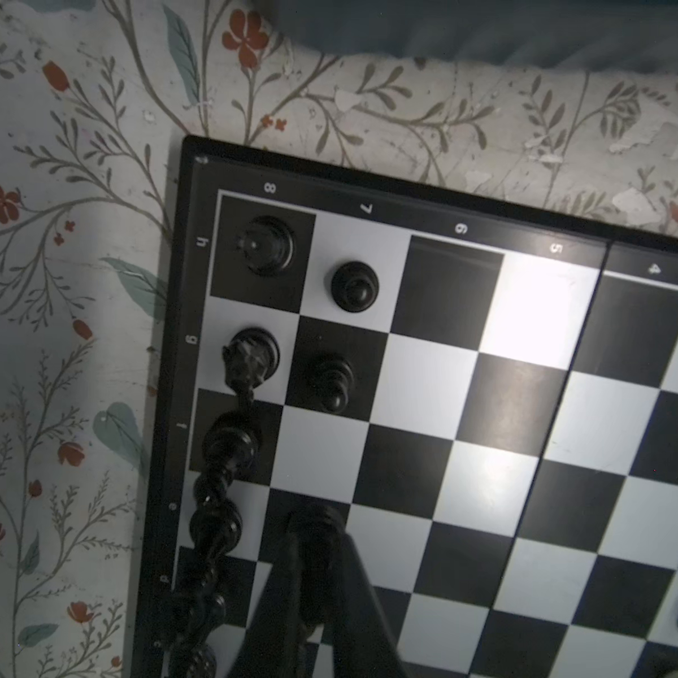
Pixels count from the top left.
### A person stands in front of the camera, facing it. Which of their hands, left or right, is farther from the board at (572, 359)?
right

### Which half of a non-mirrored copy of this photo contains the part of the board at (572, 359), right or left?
right

